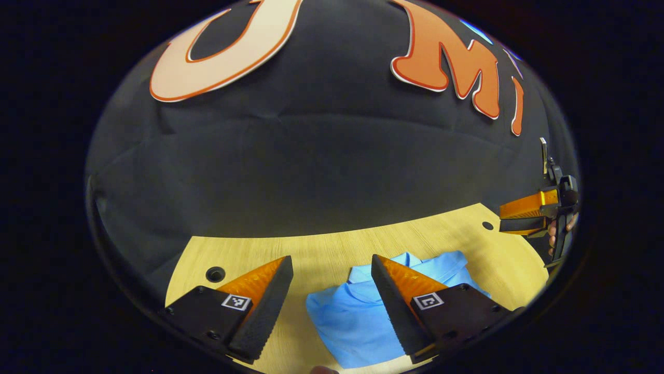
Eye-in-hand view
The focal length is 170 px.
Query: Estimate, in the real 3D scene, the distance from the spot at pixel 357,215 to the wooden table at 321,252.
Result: 13.1 centimeters
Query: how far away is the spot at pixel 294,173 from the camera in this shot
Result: 27.1 centimeters
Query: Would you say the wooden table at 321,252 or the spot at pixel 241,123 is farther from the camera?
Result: The wooden table at 321,252
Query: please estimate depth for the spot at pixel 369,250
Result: 37.4 centimeters
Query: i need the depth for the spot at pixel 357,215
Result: 38.9 centimeters
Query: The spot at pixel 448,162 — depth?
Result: 31.0 centimeters
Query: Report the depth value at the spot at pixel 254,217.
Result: 33.5 centimeters
